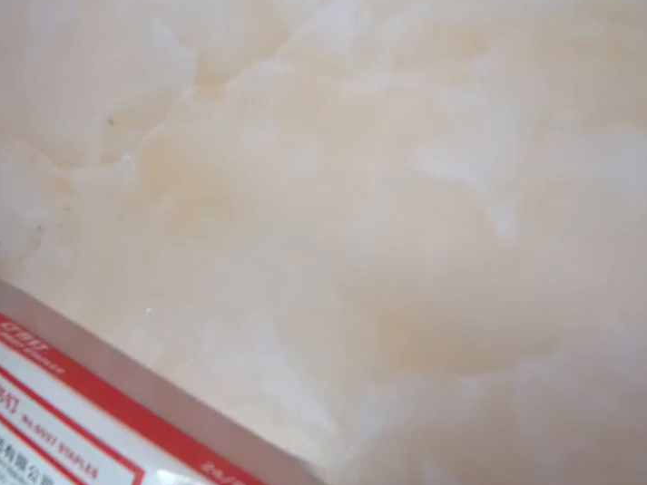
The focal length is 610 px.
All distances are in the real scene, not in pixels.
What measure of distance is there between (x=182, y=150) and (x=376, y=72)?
0.036 m

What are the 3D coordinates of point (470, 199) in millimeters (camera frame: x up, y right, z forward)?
(5, 21, 93)

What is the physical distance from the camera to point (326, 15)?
10.1 cm

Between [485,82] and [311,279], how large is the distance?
0.038 meters

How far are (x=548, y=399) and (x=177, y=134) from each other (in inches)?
2.88

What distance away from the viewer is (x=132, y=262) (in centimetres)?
11.1

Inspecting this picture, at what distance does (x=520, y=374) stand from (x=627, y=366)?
14mm

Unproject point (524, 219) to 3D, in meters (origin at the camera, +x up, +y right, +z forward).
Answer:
(0.003, 0.029, 0.091)

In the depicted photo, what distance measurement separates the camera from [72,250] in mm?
115

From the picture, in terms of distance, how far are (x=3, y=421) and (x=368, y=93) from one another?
0.086m

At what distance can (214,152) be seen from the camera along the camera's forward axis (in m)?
0.107

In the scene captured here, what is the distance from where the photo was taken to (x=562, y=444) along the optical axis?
0.287 feet

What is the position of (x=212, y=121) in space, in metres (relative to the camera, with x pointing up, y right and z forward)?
(0.019, -0.019, 0.107)

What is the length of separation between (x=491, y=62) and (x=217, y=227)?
50mm

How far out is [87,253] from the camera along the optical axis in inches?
4.50

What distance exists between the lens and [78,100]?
0.116m

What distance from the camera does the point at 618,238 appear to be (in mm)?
87

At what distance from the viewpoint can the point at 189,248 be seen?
107 mm

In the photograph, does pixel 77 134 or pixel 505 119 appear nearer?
pixel 505 119

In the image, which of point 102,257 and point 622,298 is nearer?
point 622,298
